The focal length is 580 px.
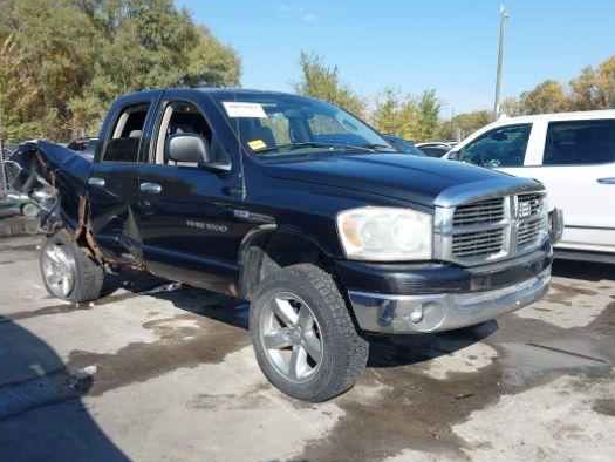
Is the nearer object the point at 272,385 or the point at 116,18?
the point at 272,385

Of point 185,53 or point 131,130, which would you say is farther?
point 185,53

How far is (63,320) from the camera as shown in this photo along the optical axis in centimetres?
543

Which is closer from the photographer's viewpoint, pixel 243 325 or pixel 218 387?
pixel 218 387

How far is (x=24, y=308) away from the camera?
5.85 metres

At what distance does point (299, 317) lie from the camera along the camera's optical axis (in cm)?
361

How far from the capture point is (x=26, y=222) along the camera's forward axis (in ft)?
39.3

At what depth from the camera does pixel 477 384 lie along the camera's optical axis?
3.96 m

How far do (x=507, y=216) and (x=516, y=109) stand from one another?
75.2m

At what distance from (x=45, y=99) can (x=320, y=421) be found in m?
38.0

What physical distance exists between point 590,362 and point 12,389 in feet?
13.4

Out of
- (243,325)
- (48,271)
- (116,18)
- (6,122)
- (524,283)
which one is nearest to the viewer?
(524,283)

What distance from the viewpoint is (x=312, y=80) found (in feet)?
70.2

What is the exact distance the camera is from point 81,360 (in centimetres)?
443

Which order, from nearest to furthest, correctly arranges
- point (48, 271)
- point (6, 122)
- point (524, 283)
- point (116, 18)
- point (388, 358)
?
1. point (524, 283)
2. point (388, 358)
3. point (48, 271)
4. point (6, 122)
5. point (116, 18)

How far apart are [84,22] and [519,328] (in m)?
33.4

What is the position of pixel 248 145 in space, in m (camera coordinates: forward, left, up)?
(4.03, 0.40, 0.58)

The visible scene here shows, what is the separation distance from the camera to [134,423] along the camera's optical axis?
11.3ft

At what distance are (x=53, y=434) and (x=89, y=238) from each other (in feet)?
8.35

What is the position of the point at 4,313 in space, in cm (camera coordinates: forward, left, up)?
(568, 289, -79)

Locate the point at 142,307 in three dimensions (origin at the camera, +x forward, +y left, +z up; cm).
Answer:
(585, 163, -76)

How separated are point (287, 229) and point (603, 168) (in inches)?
175

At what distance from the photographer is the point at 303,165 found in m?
3.77
